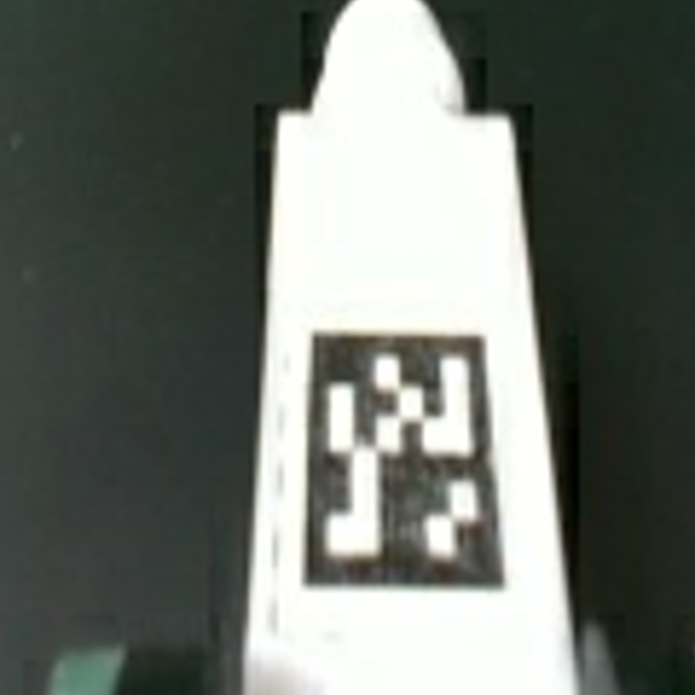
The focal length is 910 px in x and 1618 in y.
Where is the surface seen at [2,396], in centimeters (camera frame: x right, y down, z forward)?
(-5.2, 0.4, 14.0)

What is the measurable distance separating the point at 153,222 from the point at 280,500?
77 mm

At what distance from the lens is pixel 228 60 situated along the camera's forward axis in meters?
0.173

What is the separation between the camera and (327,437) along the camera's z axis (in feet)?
0.291

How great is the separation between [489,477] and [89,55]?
4.49 inches

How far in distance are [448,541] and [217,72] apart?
0.102 metres

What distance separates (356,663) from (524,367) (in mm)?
25

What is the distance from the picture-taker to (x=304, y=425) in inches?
3.52

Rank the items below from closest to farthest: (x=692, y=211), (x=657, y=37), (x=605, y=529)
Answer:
(x=605, y=529), (x=692, y=211), (x=657, y=37)

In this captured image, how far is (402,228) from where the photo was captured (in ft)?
0.329

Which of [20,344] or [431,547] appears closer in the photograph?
[431,547]

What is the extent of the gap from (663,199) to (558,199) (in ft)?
0.060

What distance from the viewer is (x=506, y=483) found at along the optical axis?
3.38 inches

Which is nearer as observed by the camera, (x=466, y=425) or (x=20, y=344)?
(x=466, y=425)

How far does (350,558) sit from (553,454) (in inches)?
2.40

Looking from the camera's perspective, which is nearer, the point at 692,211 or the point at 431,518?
the point at 431,518

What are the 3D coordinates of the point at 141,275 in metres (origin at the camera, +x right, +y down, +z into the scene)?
(-0.034, -0.007, 0.150)

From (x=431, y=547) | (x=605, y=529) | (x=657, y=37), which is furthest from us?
(x=657, y=37)

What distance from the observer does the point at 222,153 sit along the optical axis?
0.534 ft

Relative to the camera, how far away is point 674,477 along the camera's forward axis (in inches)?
5.30

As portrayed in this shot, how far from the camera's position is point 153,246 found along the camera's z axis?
0.153 m

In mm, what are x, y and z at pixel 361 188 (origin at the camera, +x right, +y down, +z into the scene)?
(2, -10, 103)

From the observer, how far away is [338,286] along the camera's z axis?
0.318 feet
